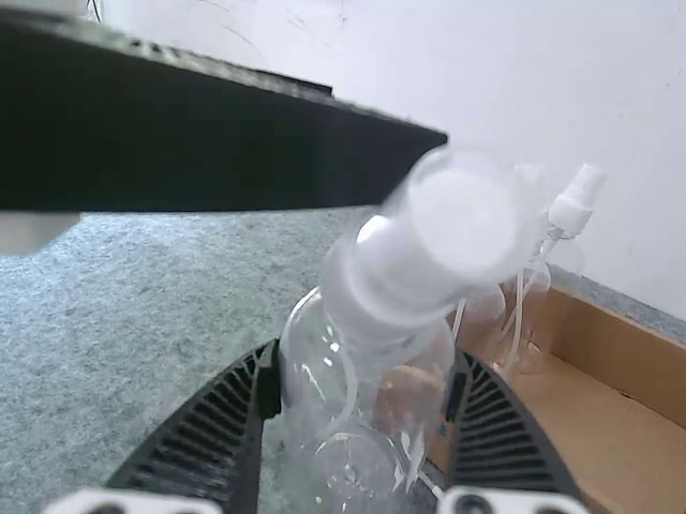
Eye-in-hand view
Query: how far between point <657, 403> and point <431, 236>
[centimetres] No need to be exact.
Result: 31 cm
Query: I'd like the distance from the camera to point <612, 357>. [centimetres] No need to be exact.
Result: 32 cm
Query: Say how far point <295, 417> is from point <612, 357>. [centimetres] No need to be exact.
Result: 27 cm
